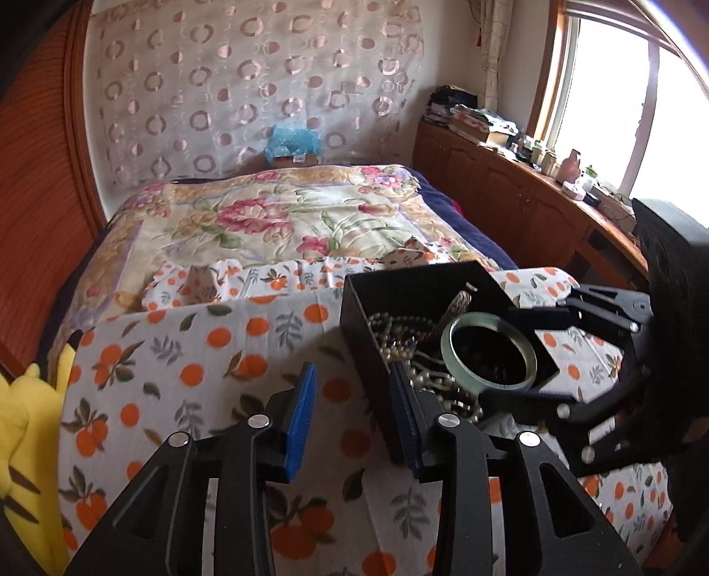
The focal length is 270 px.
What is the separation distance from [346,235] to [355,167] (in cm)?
61.2

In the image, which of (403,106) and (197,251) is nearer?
(197,251)

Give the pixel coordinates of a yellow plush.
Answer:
[26,421]

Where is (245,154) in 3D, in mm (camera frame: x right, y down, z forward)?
(-746, -1009, 1575)

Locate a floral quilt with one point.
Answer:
[266, 212]

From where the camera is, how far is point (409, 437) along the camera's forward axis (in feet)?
0.251

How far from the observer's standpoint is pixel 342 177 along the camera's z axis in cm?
115.9

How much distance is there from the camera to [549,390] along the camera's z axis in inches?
8.05

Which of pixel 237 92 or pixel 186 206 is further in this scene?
pixel 237 92

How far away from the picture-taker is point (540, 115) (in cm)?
117.7

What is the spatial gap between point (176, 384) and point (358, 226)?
2.596 ft

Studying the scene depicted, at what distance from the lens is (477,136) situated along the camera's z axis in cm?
134.8

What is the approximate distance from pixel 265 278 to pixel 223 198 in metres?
0.595

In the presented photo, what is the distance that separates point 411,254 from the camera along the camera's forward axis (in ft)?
2.294

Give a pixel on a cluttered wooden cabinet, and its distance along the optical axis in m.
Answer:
(509, 195), 1.253 m

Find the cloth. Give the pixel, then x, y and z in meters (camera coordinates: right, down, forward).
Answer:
(199, 354), at (-0.125, 0.043, 0.193)

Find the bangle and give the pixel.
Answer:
(461,376)

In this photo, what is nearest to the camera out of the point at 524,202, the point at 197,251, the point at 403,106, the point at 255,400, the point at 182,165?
the point at 255,400

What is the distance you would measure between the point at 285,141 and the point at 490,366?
1877 millimetres

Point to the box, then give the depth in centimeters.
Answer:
(376, 301), 21.7 centimeters

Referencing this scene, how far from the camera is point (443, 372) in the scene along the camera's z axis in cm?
18.6

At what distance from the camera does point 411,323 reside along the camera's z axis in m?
0.236

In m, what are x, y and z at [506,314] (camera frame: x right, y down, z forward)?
(0.113, 0.010, 0.180)
